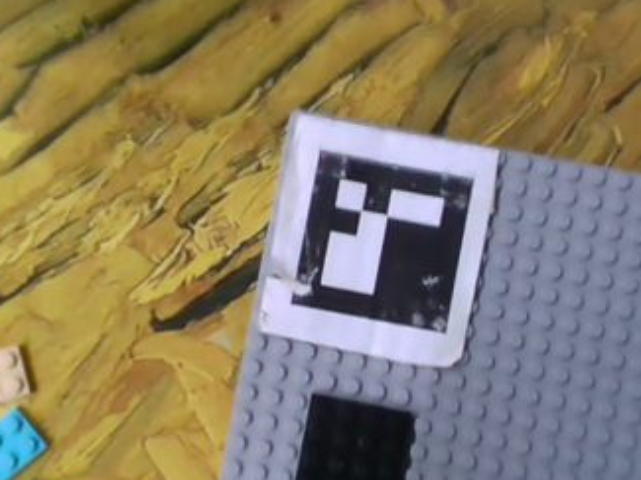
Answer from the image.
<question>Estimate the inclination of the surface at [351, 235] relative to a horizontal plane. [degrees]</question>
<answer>1°</answer>
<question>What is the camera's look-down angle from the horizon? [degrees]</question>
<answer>83°</answer>
